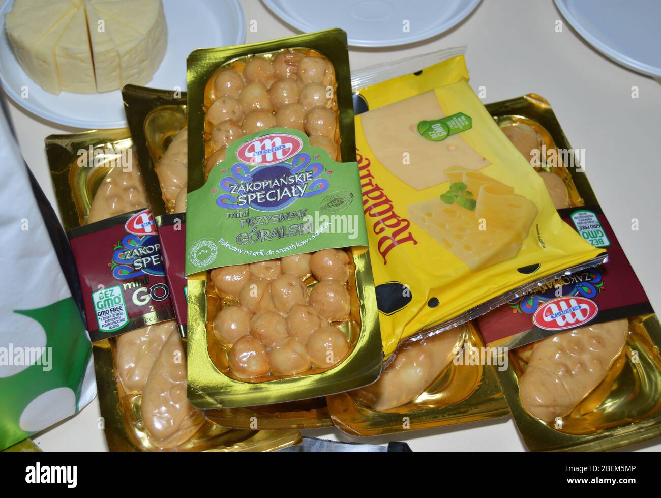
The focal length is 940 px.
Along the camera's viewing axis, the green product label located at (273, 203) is 54.2 centimetres out.
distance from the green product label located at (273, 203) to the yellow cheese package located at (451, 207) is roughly 11.8 centimetres
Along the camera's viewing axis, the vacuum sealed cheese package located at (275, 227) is 53.6 centimetres out.
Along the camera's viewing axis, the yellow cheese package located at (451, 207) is 58.9 centimetres out.
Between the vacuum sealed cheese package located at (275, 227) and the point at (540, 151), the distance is 23.4 centimetres.
